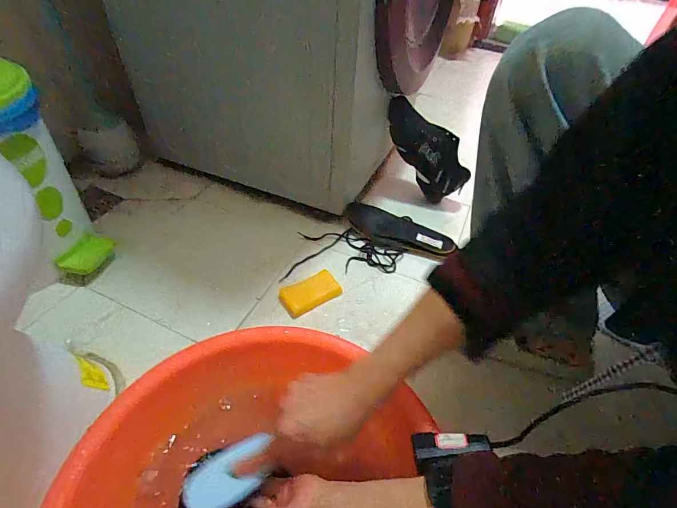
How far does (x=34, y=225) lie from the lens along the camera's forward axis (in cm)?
60.4

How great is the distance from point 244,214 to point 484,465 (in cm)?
64.7

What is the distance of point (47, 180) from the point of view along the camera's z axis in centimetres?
60.5

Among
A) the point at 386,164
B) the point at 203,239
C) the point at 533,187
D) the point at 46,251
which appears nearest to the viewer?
the point at 533,187

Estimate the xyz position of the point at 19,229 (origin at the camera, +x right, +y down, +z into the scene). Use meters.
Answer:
(-0.516, -0.040, 0.588)

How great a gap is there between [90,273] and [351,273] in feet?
1.574

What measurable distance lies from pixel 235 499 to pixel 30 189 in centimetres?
57.1

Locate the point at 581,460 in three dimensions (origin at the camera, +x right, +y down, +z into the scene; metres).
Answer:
(0.198, 0.168, 0.296)

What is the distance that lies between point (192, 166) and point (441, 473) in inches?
31.89

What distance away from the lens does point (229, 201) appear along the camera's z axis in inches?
31.94

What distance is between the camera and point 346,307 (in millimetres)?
657

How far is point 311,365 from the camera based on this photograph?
451 mm

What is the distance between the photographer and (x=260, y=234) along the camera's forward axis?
2.604 ft

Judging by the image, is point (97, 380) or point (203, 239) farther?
point (203, 239)

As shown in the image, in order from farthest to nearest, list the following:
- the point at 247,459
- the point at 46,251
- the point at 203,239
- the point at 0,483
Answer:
the point at 203,239 > the point at 46,251 > the point at 0,483 > the point at 247,459

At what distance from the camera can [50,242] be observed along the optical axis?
62.5 cm

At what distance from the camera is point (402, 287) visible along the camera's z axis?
27.16 inches

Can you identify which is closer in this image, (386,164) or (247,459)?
(247,459)

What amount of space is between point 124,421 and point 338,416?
226 mm

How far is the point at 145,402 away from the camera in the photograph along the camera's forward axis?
398 mm

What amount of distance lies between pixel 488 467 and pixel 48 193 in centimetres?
74.3

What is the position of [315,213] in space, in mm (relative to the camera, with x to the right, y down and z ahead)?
(-50, -89, 807)

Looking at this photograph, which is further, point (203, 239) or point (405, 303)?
point (203, 239)
